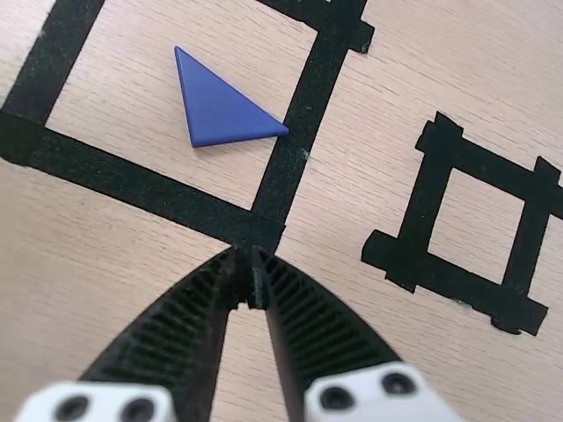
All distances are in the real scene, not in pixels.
The distance separating pixel x=428, y=76 and pixel x=193, y=252 is roughly sixteen centimetres.
From the lens, pixel x=23, y=272 is about seventeen centimetres away.
The depth of pixel x=193, y=252 is nineteen centimetres.
The camera is separated from pixel x=40, y=309 by seventeen centimetres.
The distance between the camera and pixel x=347, y=317 comes out to ten centimetres.
From where the picture was taken, pixel x=428, y=76 is about twenty-three centimetres away.
Pixel x=227, y=179 and pixel x=347, y=317 are eleven centimetres apart.
The scene depth at pixel x=336, y=245 is twenty centimetres.
